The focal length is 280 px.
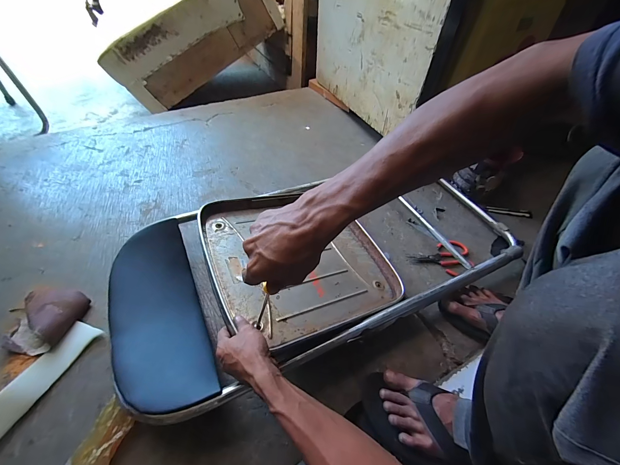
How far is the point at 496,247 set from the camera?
0.746m

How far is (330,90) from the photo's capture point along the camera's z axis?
112.9 centimetres

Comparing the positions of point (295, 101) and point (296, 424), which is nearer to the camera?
point (296, 424)

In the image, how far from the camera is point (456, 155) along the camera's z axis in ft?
0.835

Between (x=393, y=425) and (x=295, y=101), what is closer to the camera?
(x=393, y=425)

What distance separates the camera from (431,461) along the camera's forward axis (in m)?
0.440

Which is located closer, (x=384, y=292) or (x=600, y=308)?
(x=600, y=308)

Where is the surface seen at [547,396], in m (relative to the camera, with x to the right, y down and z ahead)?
(0.164, 0.113, 0.191)

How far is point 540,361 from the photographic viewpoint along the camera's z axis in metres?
0.192

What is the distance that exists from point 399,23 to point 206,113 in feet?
2.340

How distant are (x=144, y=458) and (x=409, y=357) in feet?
1.646

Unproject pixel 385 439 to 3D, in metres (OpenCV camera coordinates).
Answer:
(0.127, 0.346, 0.463)

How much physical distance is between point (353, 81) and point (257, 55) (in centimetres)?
93.8

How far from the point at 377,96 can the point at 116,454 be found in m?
1.064

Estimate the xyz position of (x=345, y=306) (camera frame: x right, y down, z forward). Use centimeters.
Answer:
(7.1, 15.0, 55.8)

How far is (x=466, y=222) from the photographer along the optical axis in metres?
0.786

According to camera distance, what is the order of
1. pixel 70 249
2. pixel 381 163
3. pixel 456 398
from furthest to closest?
pixel 70 249 → pixel 456 398 → pixel 381 163

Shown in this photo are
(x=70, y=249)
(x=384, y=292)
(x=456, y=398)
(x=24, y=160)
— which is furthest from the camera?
(x=24, y=160)

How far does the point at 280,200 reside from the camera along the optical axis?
0.723 metres

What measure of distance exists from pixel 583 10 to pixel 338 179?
1.215m

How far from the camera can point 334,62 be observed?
3.391ft

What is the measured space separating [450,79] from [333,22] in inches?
19.23

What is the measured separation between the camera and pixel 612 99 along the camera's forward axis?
0.656ft
